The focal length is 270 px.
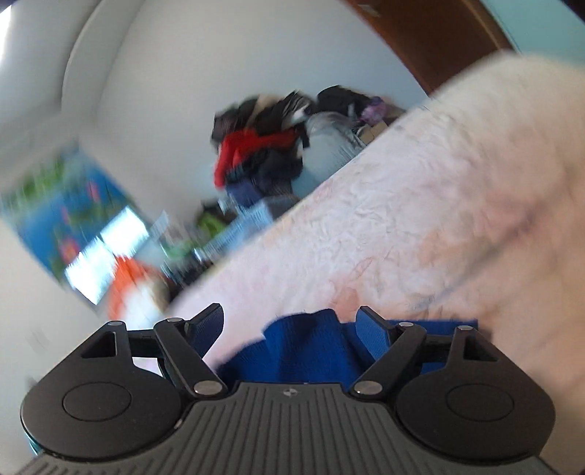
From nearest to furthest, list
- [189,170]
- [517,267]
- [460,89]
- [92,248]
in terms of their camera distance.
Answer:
[517,267] < [460,89] < [92,248] < [189,170]

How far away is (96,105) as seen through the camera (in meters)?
2.484

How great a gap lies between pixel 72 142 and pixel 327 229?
349.6 cm

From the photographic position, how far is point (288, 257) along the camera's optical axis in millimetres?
492

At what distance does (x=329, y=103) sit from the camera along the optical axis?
6.216ft

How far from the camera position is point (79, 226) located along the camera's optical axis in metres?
2.144

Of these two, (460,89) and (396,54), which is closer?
(460,89)

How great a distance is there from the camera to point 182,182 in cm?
295.8

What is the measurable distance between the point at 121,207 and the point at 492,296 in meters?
3.155

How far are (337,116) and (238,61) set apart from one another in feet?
3.538

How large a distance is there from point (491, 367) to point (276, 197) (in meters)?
0.996

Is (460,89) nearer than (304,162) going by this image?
Yes

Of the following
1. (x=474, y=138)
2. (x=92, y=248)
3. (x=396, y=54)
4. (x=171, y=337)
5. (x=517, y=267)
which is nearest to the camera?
(x=171, y=337)

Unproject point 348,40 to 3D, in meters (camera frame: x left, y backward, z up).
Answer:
(-0.475, -1.687, 1.610)

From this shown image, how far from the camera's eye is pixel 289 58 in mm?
1888

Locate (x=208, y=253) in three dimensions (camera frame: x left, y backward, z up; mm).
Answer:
(327, -1069, -42)

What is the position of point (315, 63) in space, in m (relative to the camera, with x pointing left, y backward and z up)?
(-0.219, -1.873, 1.477)

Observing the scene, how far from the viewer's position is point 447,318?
0.559 feet

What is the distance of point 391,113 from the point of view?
184.1 centimetres

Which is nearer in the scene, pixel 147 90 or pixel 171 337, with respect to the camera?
pixel 171 337

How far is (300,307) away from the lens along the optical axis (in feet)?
1.133

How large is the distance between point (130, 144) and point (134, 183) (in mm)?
516

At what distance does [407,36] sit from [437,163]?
2073 millimetres
